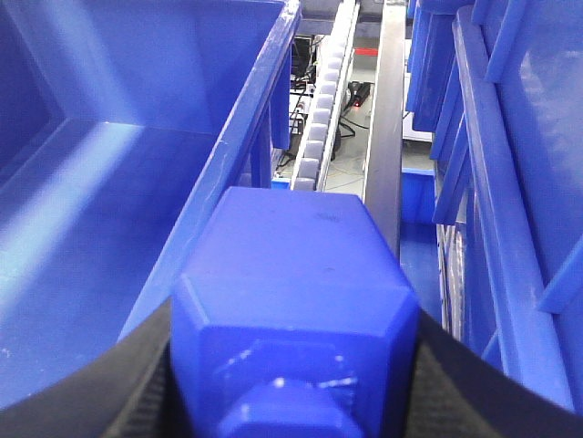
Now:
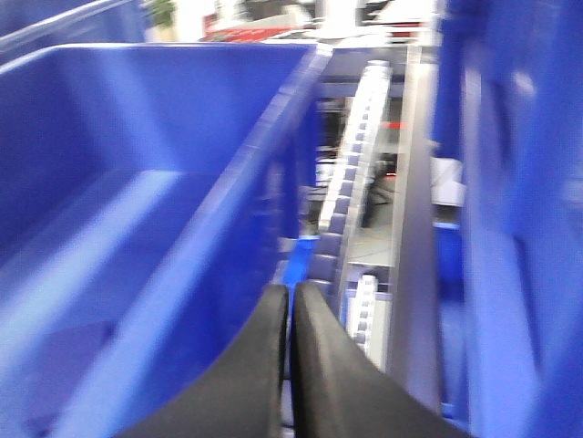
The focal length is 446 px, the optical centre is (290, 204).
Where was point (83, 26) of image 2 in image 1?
out of view
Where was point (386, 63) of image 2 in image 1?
out of view
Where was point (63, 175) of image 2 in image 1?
[16, 127]
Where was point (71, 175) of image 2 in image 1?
[25, 127]
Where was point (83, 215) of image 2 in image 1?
[41, 172]
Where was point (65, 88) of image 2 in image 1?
[10, 31]
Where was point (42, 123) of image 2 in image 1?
out of view
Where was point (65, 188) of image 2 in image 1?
[19, 141]
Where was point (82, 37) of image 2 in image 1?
out of view
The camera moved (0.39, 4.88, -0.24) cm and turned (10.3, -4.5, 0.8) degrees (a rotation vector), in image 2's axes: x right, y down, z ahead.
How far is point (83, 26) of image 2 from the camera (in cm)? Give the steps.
In image 1: out of view, so can't triangulate
Depth by eye: about 77.8 cm
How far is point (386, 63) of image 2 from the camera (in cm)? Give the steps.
In image 1: out of view, so can't triangulate
Depth by eye: about 92.0 cm
